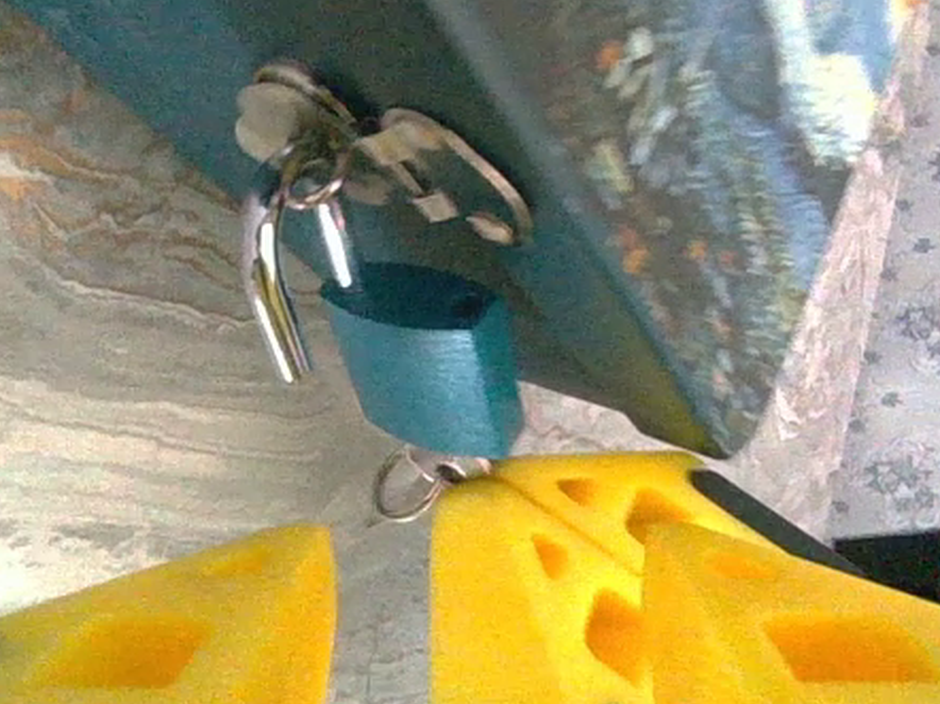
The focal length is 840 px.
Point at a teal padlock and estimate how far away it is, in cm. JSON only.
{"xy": [424, 358], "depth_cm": 10.2}
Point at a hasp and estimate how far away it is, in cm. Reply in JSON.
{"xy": [392, 160], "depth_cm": 8.5}
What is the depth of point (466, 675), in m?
0.117
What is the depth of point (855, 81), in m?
0.150
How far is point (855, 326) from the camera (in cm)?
52.7
